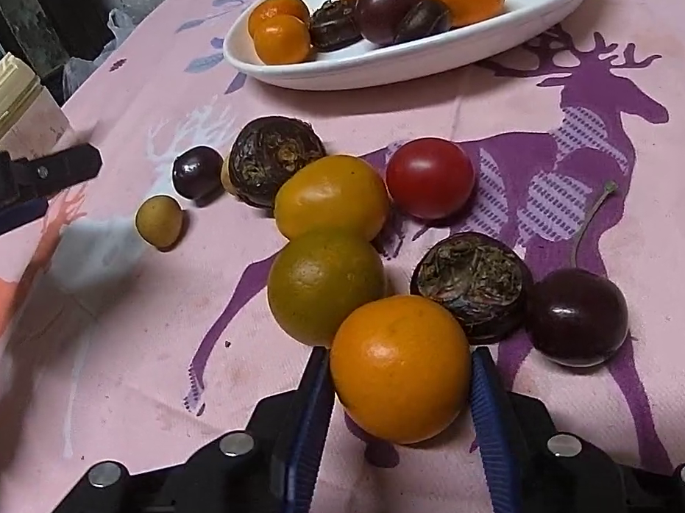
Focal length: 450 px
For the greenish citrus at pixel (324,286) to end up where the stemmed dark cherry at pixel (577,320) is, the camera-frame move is 67 millimeters to the right, 8 millimeters down and 18 millimeters back.
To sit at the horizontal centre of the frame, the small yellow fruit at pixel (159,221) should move right.
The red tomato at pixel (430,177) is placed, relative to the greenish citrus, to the right in this shot.
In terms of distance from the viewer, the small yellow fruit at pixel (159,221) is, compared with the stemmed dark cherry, farther.
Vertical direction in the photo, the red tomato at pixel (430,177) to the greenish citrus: down.
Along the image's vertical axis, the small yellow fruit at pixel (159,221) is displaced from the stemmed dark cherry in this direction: up.
